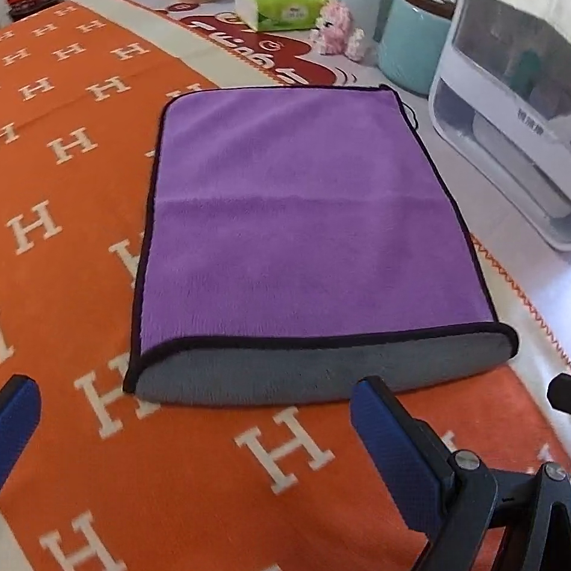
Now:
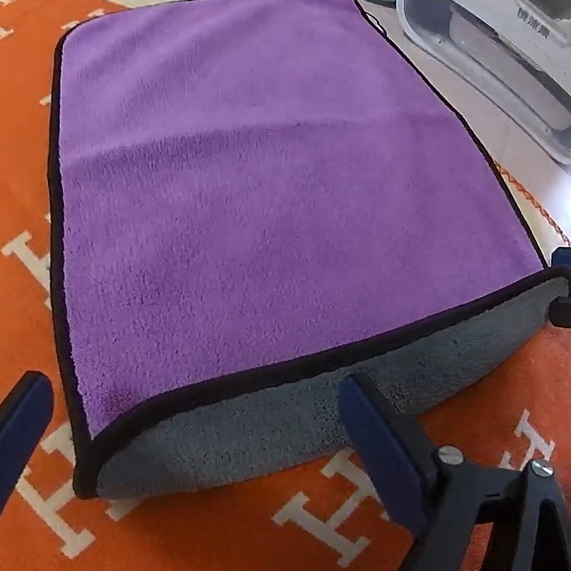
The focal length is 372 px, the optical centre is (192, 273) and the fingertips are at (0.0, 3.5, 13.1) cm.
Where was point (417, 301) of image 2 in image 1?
[365, 323]
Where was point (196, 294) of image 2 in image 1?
[221, 291]
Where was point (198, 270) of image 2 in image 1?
[226, 278]
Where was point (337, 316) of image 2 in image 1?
[304, 320]
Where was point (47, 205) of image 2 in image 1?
[143, 226]
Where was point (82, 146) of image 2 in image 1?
[170, 193]
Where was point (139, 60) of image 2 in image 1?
[219, 136]
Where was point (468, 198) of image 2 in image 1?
[434, 265]
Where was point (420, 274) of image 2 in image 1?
[374, 308]
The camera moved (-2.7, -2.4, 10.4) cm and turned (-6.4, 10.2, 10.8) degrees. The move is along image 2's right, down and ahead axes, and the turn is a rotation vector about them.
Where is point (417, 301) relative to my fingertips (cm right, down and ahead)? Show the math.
In image 1: (365, 323)
Lens distortion: too large to triangulate
Depth ≈ 15.5 cm
Right of the camera ≈ 10.9 cm
Down from the camera ≈ 1.3 cm
From the fingertips = (right, down, depth) - fingertips = (10.9, 1.3, 15.5) - (0.0, 3.5, 13.1) = (10.9, -2.2, 2.4) cm
Between the fingers? no
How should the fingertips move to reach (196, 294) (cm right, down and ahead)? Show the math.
In image 1: (221, 291)
Lens distortion: small
With the camera's turn undone = (221, 291) rotated by (6.4, -10.2, -10.8) degrees = (154, 250)
Parallax in y = 250 - 294 = -44 px
Pixels from centre = 250 - 273 = -23 px
Depth = (focal length · move down - pixels from centre · move ahead) / parallax = (372 · (-2.4) - (-23) · 10.4) / (-44) = (-892.8 - (-239.2)) / (-44) = -653.6 / (-44) = 14.9 cm
Right of the camera = (x - centre x) · depth / focal length = (196 - 192) · 14.9 / 372 = 0.2 cm
Down from the camera = (y - centre y) · depth / focal length = (294 - 273) · 14.9 / 372 = 0.8 cm
From the fingertips = (right, down, depth) - fingertips = (0.2, 0.8, 14.9) - (0.0, 3.5, 13.1) = (0.2, -2.7, 1.8) cm
Between the fingers? no
